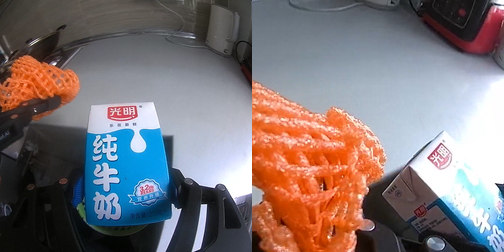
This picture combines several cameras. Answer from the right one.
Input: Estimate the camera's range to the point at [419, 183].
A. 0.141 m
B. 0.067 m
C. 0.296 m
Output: A
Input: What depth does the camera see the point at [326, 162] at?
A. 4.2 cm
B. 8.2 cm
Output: B
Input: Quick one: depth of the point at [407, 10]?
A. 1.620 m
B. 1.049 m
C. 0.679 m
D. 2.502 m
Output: C
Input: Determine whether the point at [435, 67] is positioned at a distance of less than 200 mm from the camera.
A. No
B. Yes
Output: A
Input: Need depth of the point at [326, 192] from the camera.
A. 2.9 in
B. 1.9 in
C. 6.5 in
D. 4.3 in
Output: A
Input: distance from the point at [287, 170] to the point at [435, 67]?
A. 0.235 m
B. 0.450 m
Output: B
